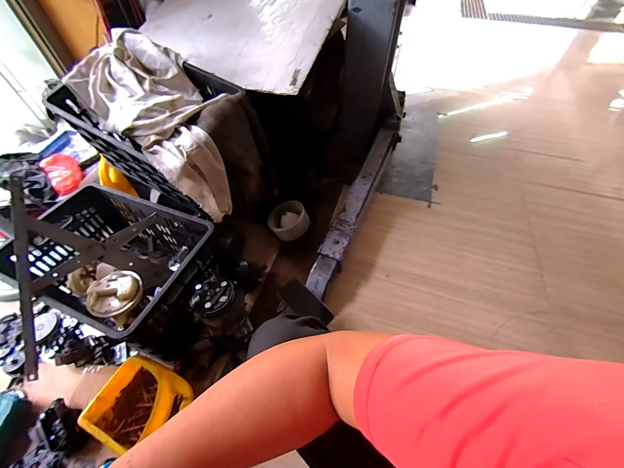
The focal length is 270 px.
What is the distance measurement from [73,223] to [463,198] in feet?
5.06

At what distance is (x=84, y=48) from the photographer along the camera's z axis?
55.83 inches

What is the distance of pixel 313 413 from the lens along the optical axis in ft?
0.81

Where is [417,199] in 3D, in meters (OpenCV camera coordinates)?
(0.481, -0.159, 1.230)

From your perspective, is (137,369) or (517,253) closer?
(137,369)

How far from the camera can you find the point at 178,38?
43.33 inches

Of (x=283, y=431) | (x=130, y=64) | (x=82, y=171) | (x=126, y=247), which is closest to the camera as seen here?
(x=283, y=431)

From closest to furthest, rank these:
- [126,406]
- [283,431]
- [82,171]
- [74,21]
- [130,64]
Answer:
[283,431]
[126,406]
[130,64]
[82,171]
[74,21]

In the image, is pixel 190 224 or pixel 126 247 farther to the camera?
pixel 126 247

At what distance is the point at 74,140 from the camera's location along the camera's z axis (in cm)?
134.0

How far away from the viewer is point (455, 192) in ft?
4.20

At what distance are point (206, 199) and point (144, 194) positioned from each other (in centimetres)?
50.1

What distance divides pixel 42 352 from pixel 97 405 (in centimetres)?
32.3

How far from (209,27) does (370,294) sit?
1.23 metres

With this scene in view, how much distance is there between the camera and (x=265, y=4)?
107.3cm

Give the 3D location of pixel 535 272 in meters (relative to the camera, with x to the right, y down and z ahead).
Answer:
(0.830, 0.142, 0.999)

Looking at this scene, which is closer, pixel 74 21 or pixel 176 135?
pixel 176 135

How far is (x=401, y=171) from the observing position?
1360 millimetres

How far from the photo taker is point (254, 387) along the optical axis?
250 millimetres

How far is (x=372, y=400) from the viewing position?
0.21 m

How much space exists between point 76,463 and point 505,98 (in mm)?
2511

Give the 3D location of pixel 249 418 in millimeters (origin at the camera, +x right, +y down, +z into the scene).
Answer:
(-54, 161, 235)

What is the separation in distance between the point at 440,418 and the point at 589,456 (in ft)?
0.22
